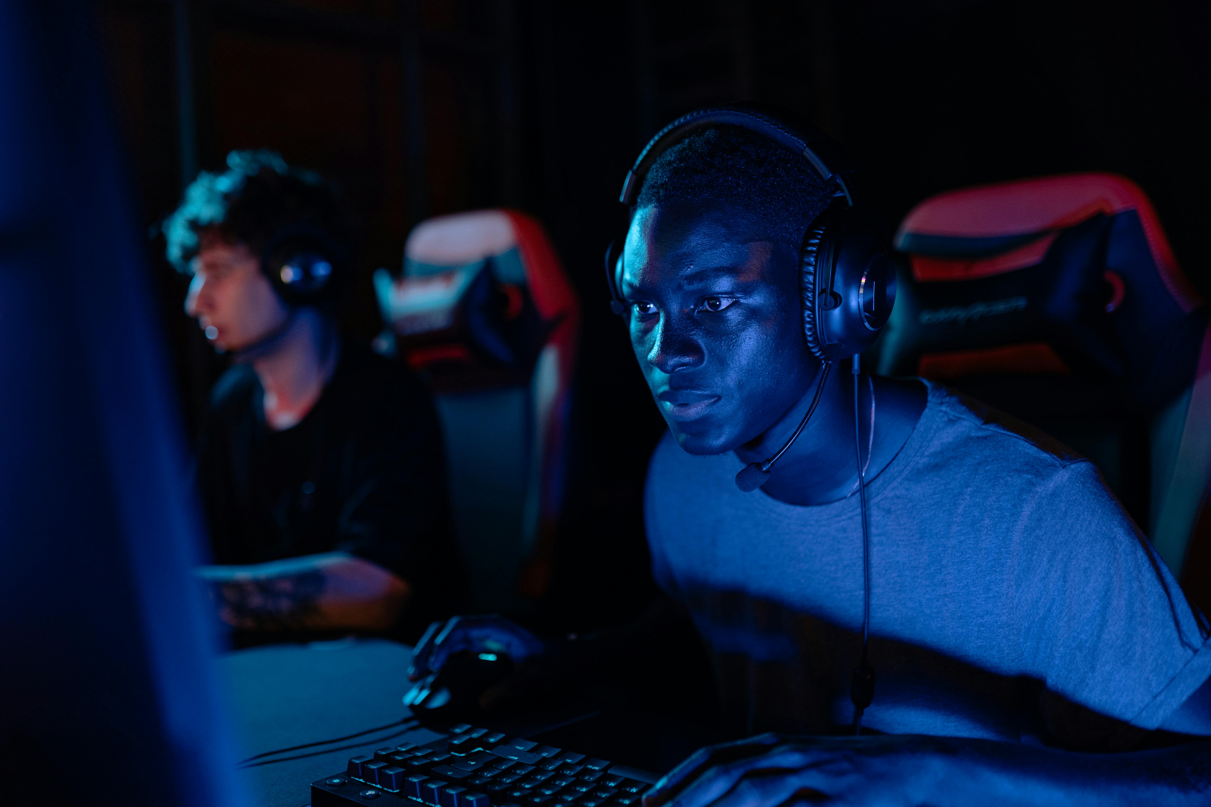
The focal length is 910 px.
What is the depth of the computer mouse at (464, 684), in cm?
81.7
